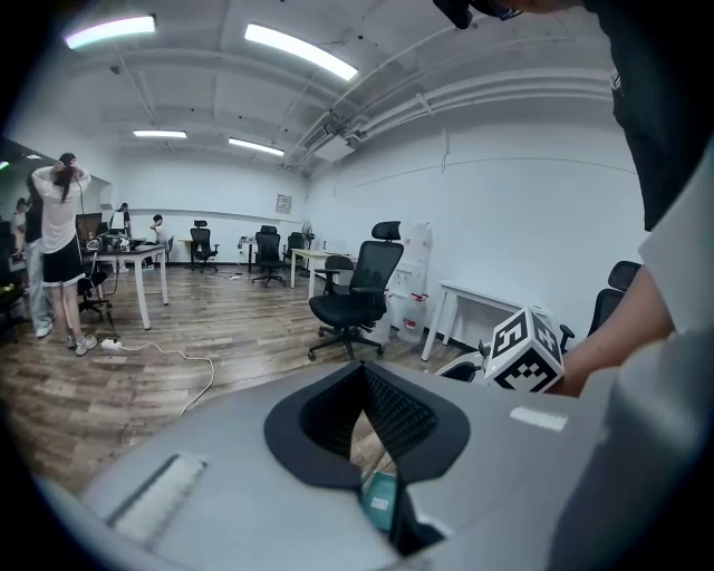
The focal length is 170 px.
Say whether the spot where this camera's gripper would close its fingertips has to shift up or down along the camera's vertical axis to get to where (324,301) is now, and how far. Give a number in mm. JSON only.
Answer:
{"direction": "down", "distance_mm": 100}

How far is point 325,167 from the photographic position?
3786 mm

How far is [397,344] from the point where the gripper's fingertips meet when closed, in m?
1.678

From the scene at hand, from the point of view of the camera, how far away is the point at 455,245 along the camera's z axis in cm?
165.9

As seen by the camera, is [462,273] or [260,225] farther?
[260,225]

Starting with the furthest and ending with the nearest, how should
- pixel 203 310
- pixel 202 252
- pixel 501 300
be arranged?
pixel 202 252
pixel 203 310
pixel 501 300

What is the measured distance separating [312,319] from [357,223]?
1848 millimetres

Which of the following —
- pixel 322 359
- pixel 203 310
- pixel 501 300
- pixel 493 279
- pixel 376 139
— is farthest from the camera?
pixel 376 139

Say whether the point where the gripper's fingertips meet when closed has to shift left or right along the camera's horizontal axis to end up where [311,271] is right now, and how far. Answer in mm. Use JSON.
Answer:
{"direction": "left", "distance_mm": 640}

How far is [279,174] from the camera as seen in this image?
13.043 feet

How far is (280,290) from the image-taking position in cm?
275.1

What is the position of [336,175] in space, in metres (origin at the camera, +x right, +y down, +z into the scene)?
(-0.474, -2.427, 3.384)

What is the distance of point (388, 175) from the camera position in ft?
7.541

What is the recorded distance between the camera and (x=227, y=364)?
3.154ft

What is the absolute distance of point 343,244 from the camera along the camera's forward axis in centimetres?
277.9

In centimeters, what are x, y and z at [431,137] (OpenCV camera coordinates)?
(98.9, -195.0, 171.0)

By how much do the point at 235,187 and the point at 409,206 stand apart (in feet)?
14.146

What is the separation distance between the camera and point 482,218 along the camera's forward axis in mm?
1411

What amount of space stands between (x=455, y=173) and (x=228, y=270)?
15.775ft

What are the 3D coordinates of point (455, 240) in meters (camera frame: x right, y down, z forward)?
(1.080, -0.467, 1.652)

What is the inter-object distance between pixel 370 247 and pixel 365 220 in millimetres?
1410

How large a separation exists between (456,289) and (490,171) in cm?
136.9

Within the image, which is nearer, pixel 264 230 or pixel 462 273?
pixel 462 273

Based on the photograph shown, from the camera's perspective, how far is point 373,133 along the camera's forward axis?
197.8 centimetres

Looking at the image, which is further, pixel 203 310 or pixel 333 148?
pixel 333 148

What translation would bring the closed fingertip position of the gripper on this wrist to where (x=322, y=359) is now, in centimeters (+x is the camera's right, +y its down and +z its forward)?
(-28.5, 56.9, 115.4)

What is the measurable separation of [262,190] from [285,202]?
713 mm
